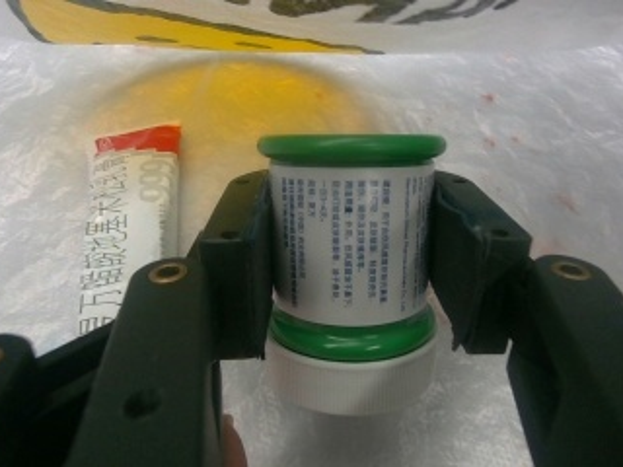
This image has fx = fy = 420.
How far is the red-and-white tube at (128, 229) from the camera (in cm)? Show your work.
Real size ≈ 2.5 cm
Edge pixels: (87, 227), (176, 232)
Size in pixels = √((176 − 87)² + (232 − 227)²) = 89 px
Distance = focal length × real size ÷ size in pixels = 420 × 2.5 ÷ 89 = 11.8 cm
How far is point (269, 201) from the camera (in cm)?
9.8
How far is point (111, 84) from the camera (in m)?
0.168
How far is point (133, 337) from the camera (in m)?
0.059
